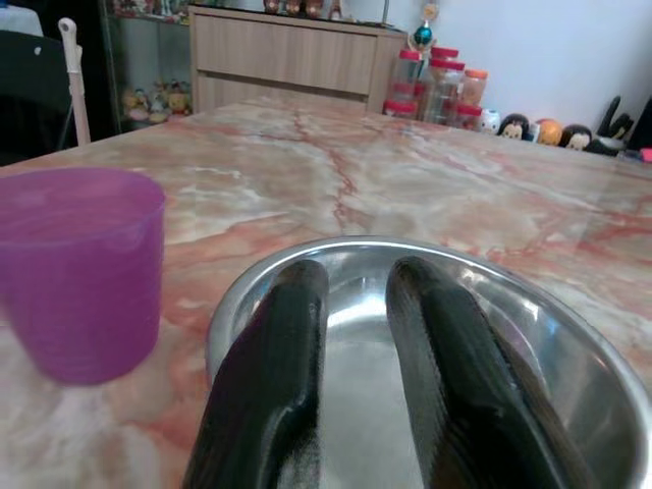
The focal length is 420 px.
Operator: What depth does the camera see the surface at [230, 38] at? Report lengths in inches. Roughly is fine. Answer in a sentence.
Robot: The surface at [230, 38] has a depth from the camera of 46 inches.
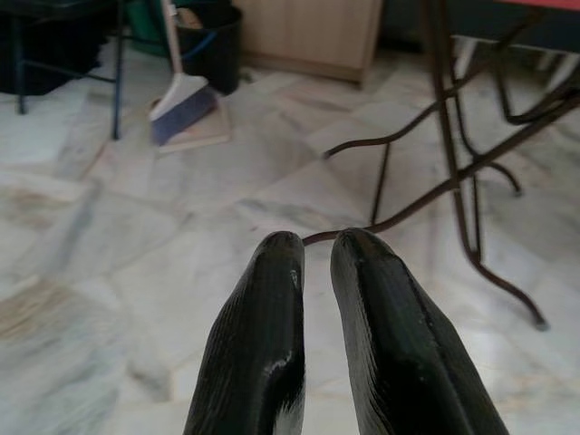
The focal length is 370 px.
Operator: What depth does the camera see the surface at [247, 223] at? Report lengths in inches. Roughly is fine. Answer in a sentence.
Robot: The surface at [247, 223] has a depth from the camera of 41 inches.
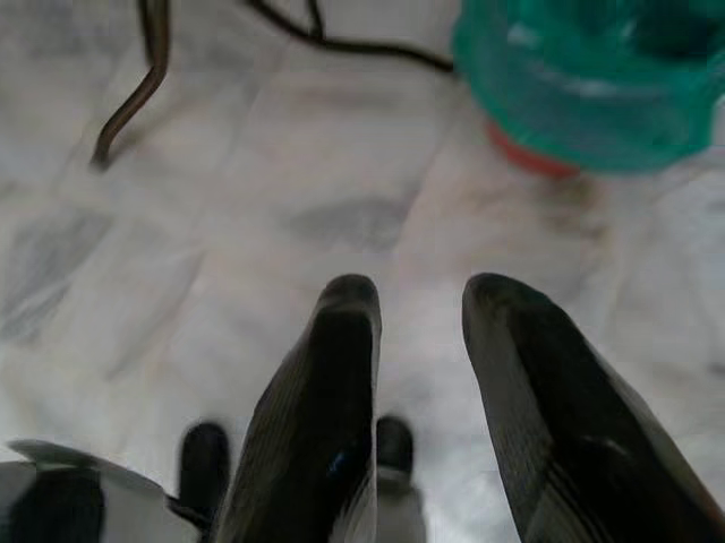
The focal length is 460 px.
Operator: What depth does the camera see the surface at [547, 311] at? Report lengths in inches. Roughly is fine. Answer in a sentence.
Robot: The surface at [547, 311] has a depth from the camera of 3 inches.
